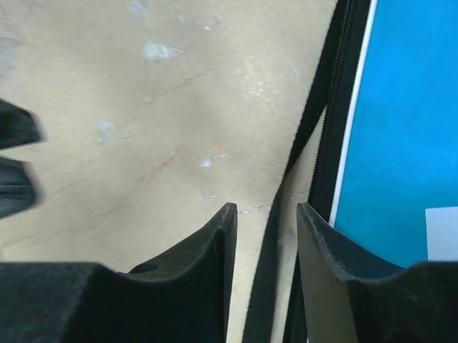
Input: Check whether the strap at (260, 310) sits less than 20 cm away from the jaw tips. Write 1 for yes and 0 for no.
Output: 1
